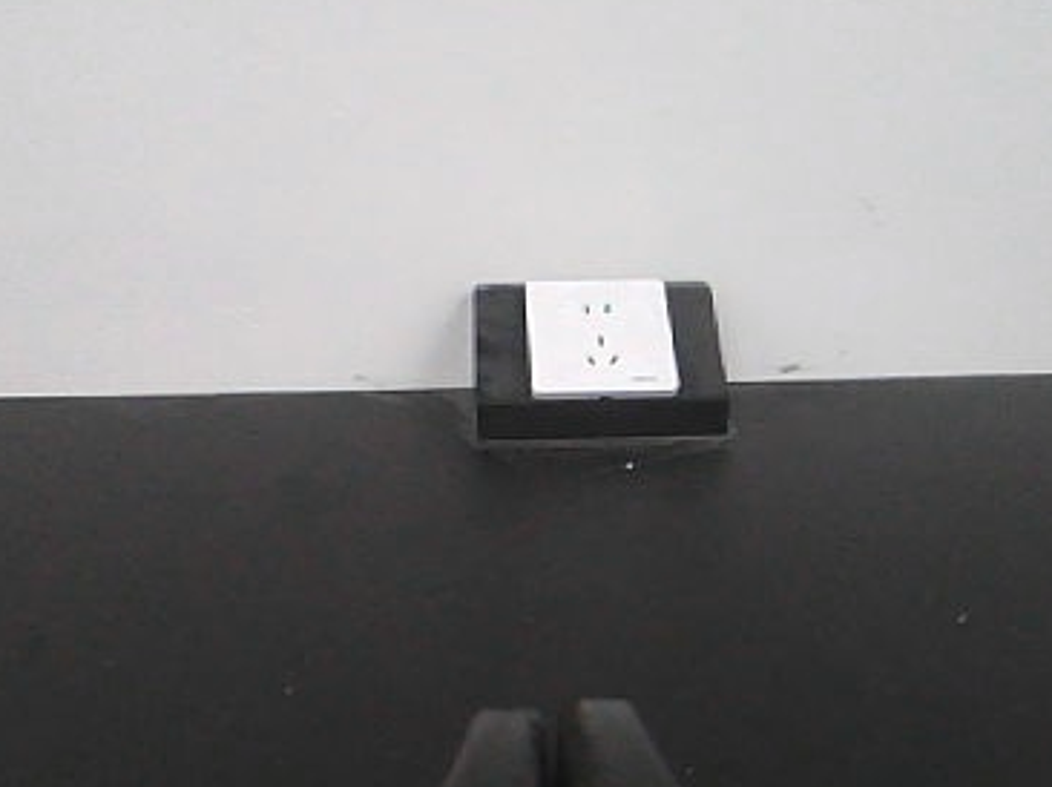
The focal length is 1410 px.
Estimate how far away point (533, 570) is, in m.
0.667
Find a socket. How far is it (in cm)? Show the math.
Location: (602, 340)
Edge pixels: (526, 341), (669, 336)
Apparent size = √((669 - 526)² + (341 - 336)²) = 143 px
Physical size ≈ 8.5 cm
Depth = focal length × physical size / apparent size = 1410 × 8.5 / 143 = 83.8 cm
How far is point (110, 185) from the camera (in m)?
0.827
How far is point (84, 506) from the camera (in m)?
0.729
